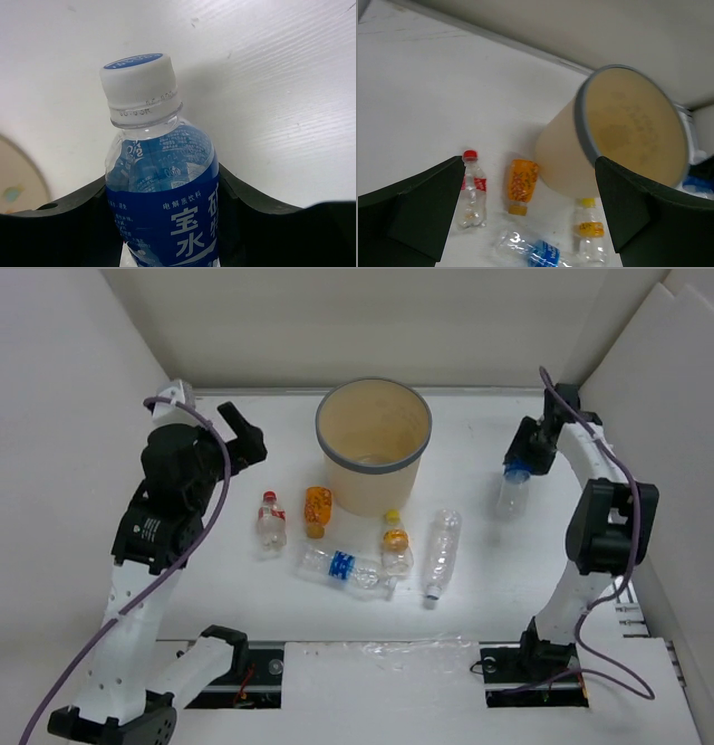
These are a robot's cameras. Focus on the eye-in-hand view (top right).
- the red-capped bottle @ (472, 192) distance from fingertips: 30.3 cm
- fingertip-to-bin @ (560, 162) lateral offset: Right: 5.2 cm
